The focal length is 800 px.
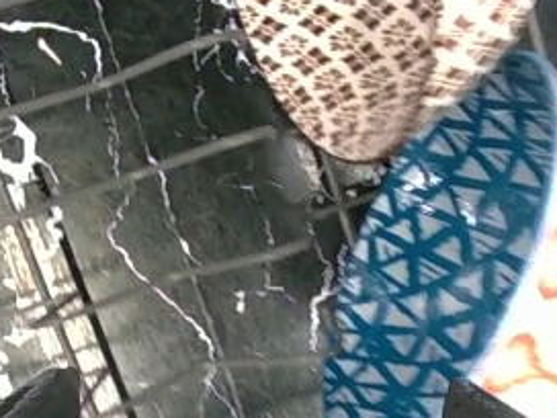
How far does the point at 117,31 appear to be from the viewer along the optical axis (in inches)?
11.56

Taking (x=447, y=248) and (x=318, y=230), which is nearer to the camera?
(x=447, y=248)

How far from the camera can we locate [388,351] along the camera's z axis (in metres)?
0.259

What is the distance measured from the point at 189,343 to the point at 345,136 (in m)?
0.113

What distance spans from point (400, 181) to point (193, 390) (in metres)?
0.115

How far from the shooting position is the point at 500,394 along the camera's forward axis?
170mm

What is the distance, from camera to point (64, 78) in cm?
29.5

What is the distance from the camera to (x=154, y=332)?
0.305 metres

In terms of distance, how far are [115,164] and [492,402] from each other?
203mm

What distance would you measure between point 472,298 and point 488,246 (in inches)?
0.69

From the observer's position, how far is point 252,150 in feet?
0.980

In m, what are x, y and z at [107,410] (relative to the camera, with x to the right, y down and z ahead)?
(-0.067, 0.079, 0.308)

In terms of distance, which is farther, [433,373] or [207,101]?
[207,101]

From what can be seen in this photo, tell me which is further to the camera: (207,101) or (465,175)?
(207,101)

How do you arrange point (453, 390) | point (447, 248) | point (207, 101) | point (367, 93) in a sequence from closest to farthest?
point (453, 390) < point (367, 93) < point (447, 248) < point (207, 101)

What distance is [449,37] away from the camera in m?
0.176

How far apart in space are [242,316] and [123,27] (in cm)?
11.4

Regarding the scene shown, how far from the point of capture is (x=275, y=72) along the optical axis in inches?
10.32

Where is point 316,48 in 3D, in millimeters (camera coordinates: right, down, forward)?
(12, -50, 260)

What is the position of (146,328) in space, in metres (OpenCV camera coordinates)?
(-0.051, 0.046, 0.304)

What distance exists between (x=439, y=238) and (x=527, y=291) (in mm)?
105

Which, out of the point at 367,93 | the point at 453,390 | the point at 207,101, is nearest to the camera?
the point at 453,390

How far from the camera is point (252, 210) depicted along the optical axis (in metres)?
0.301
